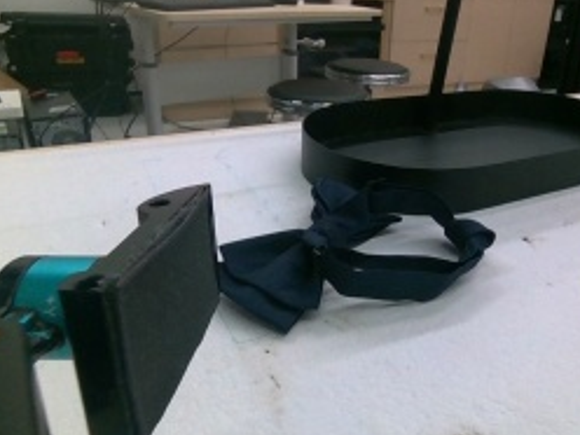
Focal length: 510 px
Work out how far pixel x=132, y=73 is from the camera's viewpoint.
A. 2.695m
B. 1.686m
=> A. 2.695m
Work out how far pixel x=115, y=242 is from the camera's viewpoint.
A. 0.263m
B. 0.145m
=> A. 0.263m
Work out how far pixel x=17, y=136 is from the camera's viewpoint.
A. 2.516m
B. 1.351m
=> B. 1.351m
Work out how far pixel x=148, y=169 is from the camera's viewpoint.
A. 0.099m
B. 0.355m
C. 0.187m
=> B. 0.355m
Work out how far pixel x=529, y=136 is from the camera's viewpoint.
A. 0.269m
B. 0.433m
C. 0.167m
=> B. 0.433m
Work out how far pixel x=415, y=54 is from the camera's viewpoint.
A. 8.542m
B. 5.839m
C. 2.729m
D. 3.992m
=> C. 2.729m
